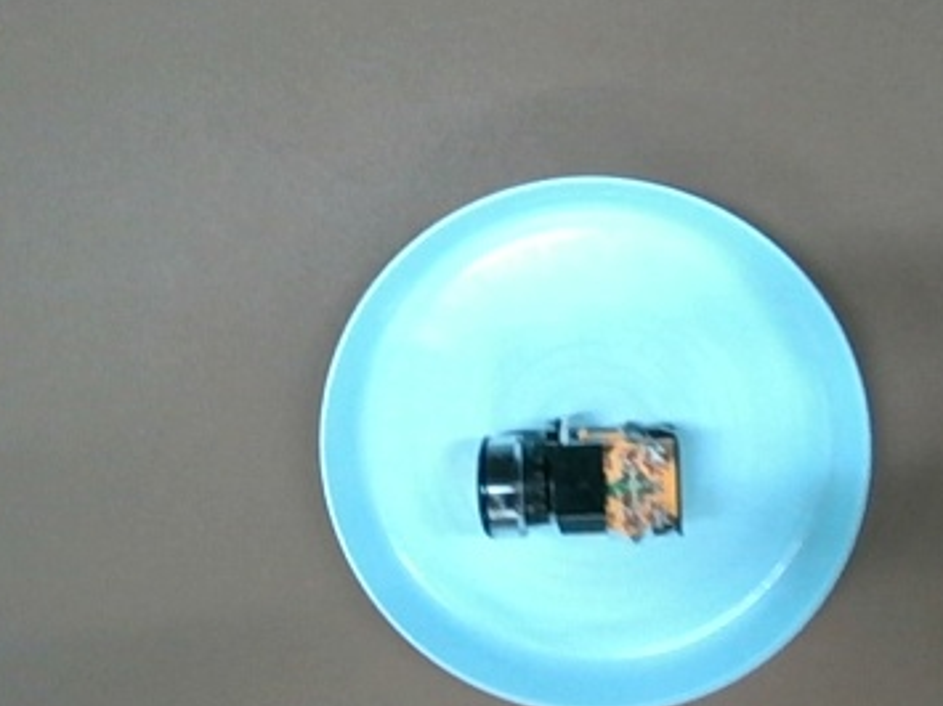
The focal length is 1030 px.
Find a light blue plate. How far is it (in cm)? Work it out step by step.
Position in the image: (609, 301)
Endpoints: (320, 445), (869, 445)
Apparent size = 869 - 320 = 549 px
Real size: about 18.5 cm
Distance = focal length * real size / apparent size = 1030 * 18.5 / 549 = 34.7 cm
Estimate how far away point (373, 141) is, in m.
0.352
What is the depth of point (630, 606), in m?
0.371
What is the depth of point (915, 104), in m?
0.339
